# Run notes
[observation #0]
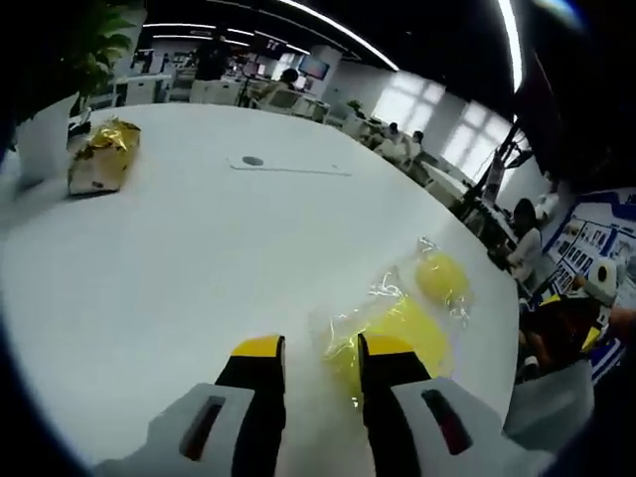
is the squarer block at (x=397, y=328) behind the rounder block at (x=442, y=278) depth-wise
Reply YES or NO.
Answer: NO
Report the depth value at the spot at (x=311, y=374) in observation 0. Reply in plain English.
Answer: 13.6 cm, roughly.
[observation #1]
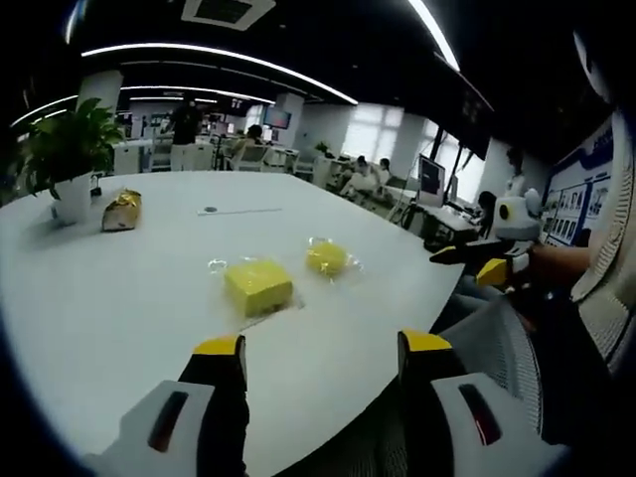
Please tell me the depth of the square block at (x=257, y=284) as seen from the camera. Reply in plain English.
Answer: Around 27.9 cm.
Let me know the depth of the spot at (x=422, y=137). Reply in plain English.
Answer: Estimated at 413.8 cm.
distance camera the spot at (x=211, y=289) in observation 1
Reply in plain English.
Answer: 29.4 cm from the camera.
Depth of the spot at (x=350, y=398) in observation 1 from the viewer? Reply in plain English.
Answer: About 19.1 cm from the camera.
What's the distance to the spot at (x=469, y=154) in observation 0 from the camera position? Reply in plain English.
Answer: I'd estimate 345.0 cm.
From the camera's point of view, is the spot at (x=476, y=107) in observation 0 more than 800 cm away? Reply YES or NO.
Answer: NO
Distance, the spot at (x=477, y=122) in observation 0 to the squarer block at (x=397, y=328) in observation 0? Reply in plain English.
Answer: Around 515.3 cm.
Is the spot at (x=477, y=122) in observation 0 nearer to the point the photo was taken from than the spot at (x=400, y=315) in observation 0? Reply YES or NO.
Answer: NO
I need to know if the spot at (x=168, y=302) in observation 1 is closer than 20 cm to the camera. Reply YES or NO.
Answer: NO
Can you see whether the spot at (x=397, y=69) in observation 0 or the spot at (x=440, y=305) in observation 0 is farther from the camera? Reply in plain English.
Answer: Looks like the spot at (x=397, y=69) in observation 0.
